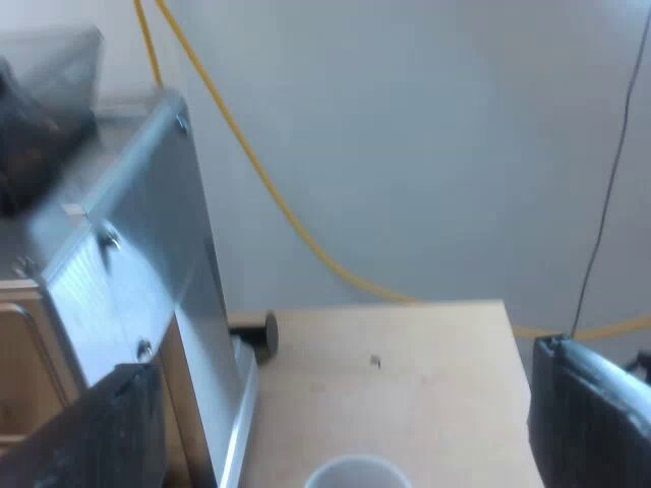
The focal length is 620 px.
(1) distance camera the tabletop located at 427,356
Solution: 27.3 inches.
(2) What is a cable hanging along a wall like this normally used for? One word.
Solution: Wiring
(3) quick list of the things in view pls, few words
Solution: wooden board, metal-cased machine, yellow cable, thin dark cord, white round object, gripper fingers
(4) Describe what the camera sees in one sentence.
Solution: A light wooden surface with a round white object at the bottom edge, a shiny metal-cased machine on the left, and a yellow cable hanging against a pale wall, with dark gripper fingers at the lower corners.
